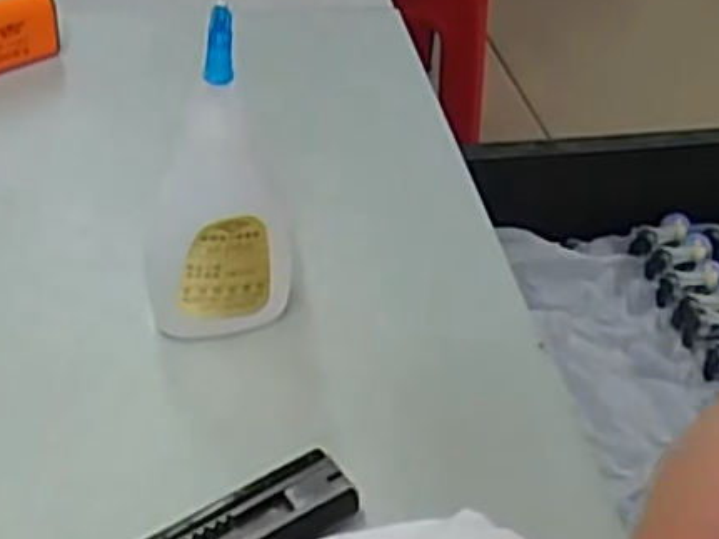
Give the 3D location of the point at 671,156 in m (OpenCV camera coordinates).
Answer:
(0.259, -0.096, 0.840)

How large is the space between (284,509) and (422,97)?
0.167 metres

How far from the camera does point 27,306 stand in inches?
10.00

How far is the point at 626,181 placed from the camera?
2.753 feet

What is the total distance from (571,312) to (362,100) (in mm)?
490

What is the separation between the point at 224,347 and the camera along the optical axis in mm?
247

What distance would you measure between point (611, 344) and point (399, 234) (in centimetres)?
52.6

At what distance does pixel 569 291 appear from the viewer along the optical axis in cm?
80.6

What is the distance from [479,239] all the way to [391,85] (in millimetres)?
82

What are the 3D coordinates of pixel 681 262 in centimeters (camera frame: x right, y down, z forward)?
(26.4, -0.7, 83.7)

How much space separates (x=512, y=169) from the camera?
2.636 ft

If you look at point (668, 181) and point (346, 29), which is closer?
point (346, 29)

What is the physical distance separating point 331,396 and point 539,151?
0.606 meters

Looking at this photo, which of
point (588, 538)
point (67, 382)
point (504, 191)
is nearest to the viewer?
point (588, 538)

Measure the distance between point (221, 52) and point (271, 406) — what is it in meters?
0.083

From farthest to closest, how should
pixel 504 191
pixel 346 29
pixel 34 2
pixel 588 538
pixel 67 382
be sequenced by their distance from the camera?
pixel 504 191
pixel 346 29
pixel 34 2
pixel 67 382
pixel 588 538

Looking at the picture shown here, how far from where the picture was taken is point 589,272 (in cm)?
82.1

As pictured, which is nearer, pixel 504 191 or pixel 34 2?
pixel 34 2

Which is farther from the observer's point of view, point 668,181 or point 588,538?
point 668,181

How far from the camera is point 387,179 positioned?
0.974ft

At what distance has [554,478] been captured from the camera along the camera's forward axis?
225mm

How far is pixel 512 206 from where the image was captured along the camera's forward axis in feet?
2.690

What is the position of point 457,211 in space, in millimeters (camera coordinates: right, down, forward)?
(28, -17, 289)
